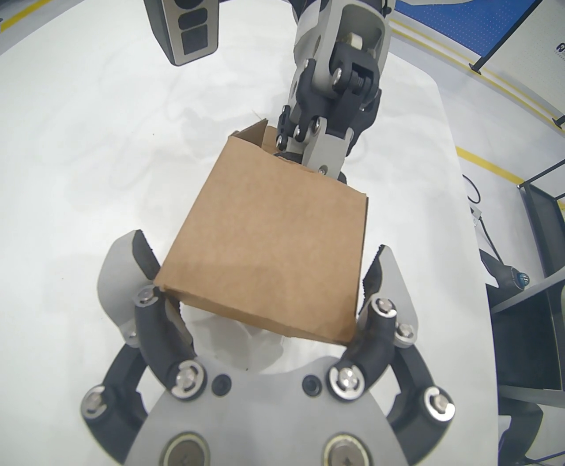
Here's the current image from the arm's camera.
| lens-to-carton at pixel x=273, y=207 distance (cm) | 10.0 |
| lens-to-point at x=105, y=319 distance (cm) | 13.1 |
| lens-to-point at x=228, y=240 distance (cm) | 8.8 |
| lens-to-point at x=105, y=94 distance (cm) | 19.6 |
